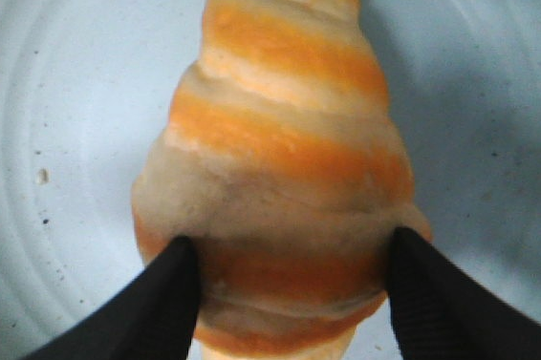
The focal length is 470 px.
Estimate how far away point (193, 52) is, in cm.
15.2
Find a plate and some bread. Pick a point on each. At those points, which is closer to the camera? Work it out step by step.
Plate: at (480, 23), depth ≈ 15.3 cm
Bread: at (278, 166), depth ≈ 10.7 cm
Comparison: 10.7 < 15.3
Closer: bread
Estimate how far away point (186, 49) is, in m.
0.152
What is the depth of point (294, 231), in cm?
10.6
